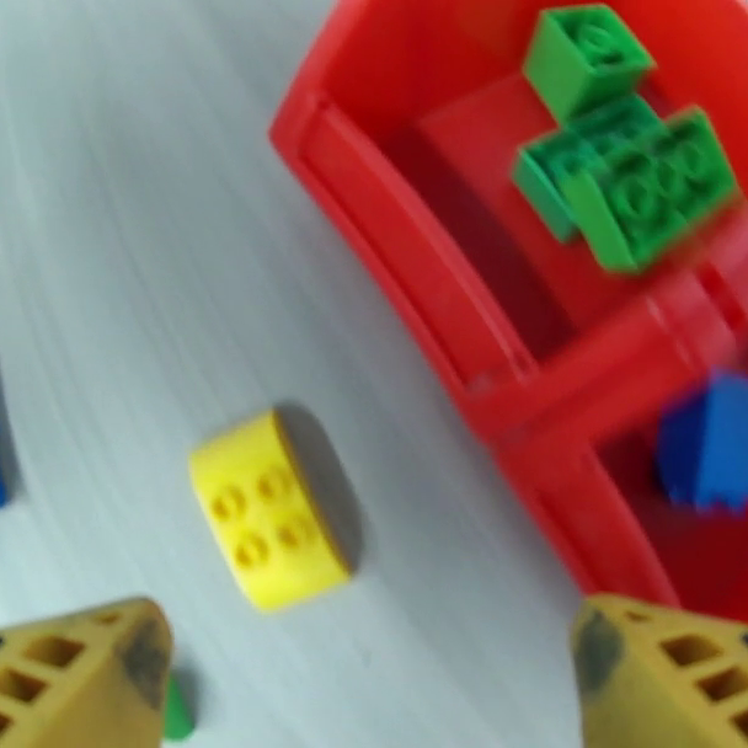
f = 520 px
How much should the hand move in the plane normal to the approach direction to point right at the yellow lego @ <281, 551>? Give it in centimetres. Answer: left by 3.1 centimetres and down by 3.0 centimetres
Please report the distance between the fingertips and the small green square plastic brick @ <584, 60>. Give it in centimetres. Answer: about 17.6 centimetres
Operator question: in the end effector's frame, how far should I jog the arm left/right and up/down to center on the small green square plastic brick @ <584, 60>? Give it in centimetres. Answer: right by 6.8 centimetres and up by 11.6 centimetres
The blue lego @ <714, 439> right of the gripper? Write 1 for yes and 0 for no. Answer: 1
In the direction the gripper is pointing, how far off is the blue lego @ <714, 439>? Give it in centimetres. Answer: about 5.0 centimetres
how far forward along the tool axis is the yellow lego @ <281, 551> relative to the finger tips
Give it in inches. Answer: about 2.0 inches
